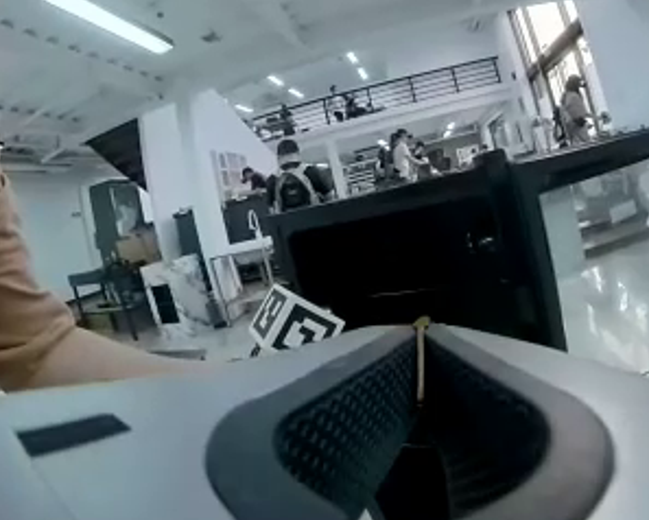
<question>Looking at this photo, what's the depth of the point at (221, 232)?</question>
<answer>Approx. 13.1 ft.</answer>
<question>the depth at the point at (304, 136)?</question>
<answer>Approx. 14.3 ft.</answer>
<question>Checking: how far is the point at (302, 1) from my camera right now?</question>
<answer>Approx. 8.1 ft.</answer>
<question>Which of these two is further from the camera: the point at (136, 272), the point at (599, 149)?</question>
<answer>The point at (136, 272).</answer>
